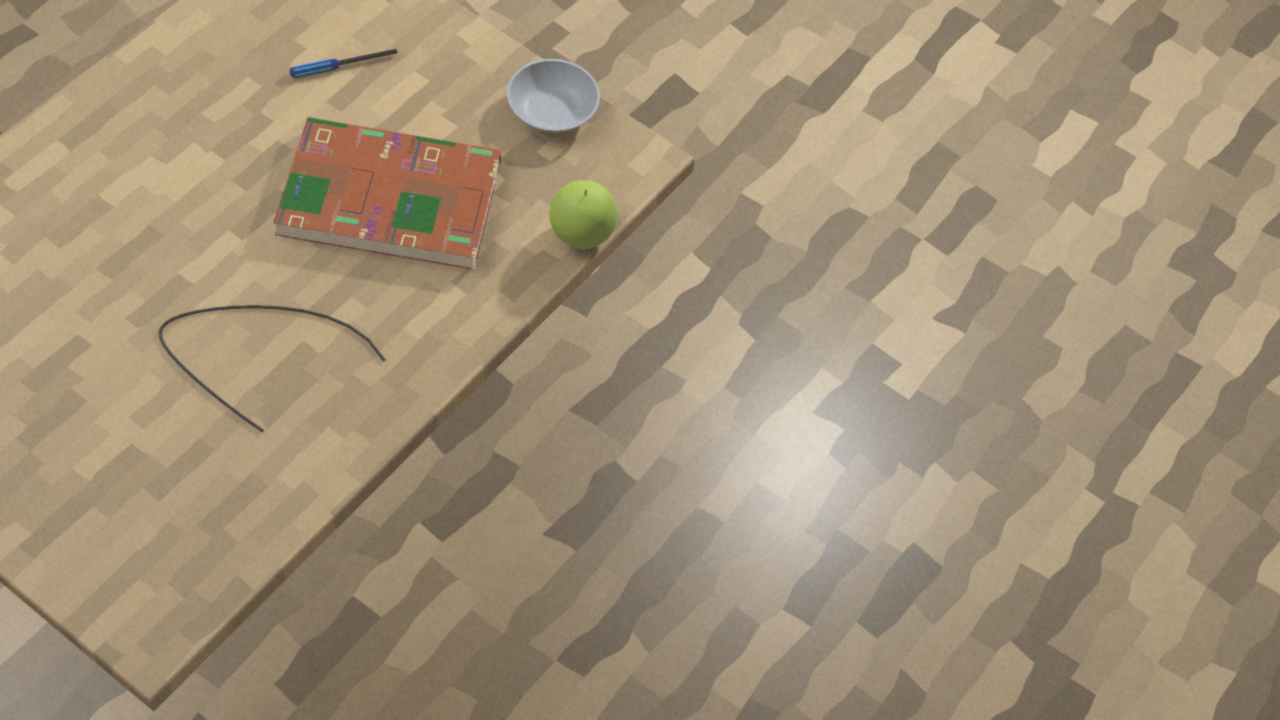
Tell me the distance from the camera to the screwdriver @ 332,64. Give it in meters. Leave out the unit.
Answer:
2.17
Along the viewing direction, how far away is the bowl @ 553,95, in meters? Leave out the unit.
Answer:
2.18
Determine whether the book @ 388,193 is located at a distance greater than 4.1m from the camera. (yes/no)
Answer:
no
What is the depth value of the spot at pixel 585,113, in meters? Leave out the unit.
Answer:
2.16
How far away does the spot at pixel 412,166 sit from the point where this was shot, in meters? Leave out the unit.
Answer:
2.08
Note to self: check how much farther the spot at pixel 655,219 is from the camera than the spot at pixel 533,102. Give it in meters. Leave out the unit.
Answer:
0.97
